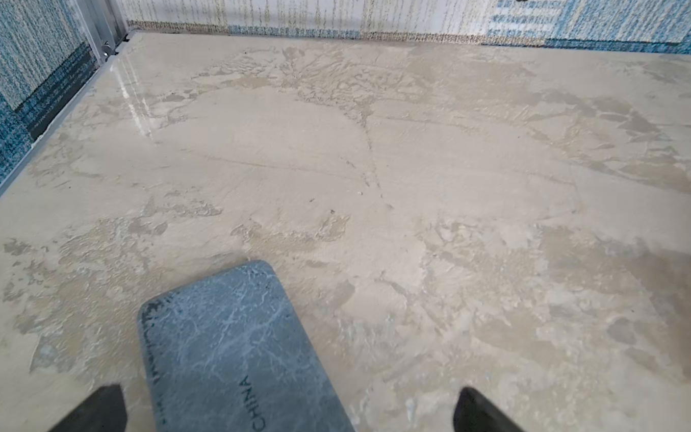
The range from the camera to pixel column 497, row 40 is 414 millimeters.
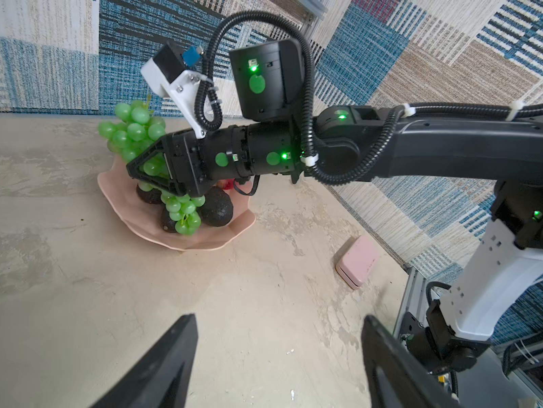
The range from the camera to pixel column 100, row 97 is 498 millimeters.
